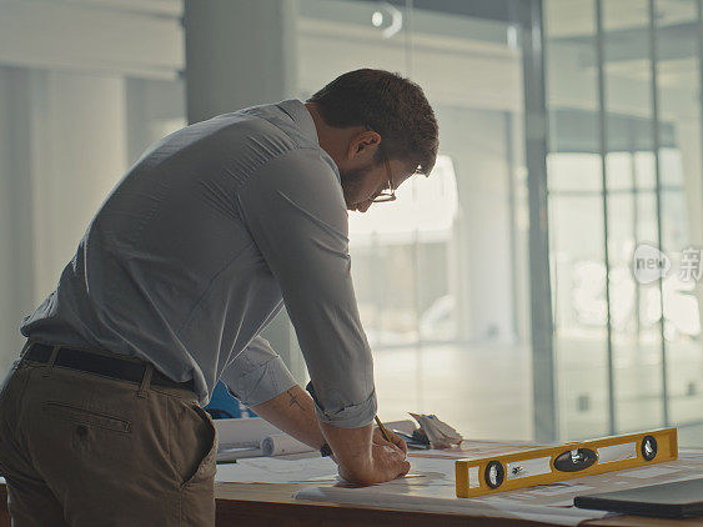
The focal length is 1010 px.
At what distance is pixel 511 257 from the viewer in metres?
7.98

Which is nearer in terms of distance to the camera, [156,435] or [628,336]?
[156,435]

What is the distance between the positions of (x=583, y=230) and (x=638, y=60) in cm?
117

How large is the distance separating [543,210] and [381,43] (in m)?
1.80

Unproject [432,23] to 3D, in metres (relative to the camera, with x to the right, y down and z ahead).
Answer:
(0.61, -1.81, 7.61)

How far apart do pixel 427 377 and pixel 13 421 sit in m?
6.69

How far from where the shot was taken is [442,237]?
7.96 m

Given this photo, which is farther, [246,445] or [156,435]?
[246,445]

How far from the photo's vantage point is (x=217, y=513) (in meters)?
1.63

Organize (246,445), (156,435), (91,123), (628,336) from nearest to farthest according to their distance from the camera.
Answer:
(156,435) < (246,445) < (628,336) < (91,123)

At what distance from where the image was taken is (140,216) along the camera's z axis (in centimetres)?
143

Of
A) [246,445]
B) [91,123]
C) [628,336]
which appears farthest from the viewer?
[91,123]

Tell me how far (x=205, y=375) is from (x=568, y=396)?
5.27 meters

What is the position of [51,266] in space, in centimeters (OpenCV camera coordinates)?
(-224, 2, 770)

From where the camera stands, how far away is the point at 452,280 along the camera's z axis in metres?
8.07

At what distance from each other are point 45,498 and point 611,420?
542cm

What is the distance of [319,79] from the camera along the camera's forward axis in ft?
23.3

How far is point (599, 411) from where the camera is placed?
6417mm

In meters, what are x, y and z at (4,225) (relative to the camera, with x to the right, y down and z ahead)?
(-2.58, -0.28, 7.68)

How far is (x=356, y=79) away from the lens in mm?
1541

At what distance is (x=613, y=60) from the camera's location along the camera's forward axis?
645cm

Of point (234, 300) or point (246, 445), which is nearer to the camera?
point (234, 300)

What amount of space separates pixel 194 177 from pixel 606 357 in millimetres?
5330
